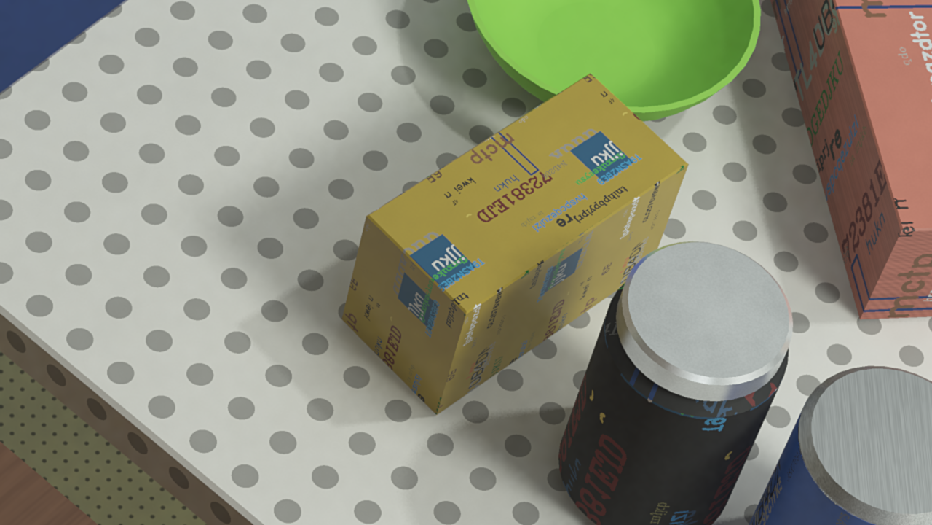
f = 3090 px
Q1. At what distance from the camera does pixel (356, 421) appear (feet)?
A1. about 4.2 ft

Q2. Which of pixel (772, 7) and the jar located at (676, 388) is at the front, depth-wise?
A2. the jar located at (676, 388)

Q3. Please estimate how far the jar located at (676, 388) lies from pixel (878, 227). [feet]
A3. about 0.6 ft

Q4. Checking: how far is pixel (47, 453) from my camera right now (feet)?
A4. about 6.8 ft

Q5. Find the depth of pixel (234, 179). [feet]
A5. about 4.4 ft

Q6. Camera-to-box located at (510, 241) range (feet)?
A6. about 4.1 ft

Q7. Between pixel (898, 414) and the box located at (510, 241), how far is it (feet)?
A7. about 0.6 ft

